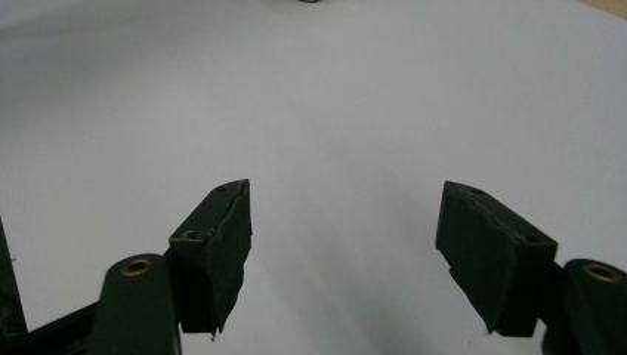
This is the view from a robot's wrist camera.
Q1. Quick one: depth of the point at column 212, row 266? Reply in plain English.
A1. The depth is 2.8 inches.

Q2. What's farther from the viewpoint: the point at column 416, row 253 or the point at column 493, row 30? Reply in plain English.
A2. That's the point at column 493, row 30.

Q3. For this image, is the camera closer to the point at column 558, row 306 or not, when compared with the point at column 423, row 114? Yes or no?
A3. yes

